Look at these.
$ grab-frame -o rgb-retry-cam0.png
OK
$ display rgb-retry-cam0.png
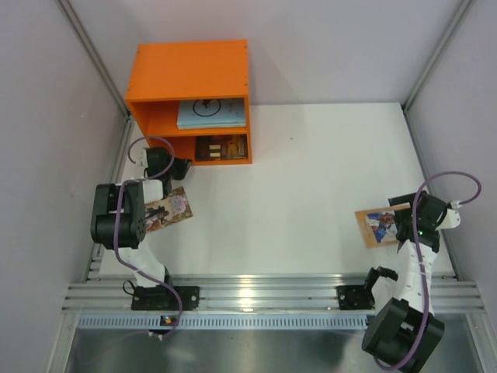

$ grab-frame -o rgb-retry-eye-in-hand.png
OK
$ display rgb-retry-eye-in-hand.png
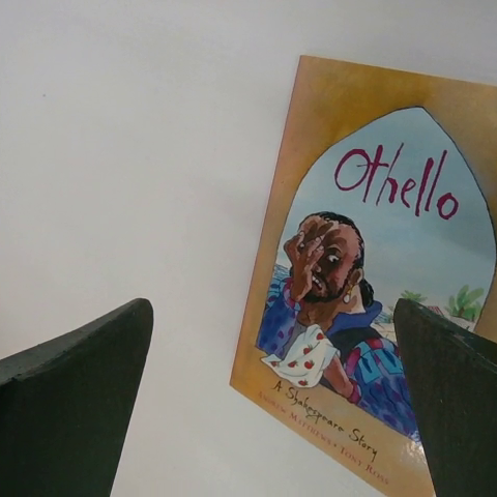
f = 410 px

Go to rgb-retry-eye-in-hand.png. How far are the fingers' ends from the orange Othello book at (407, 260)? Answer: My estimate: 73mm.
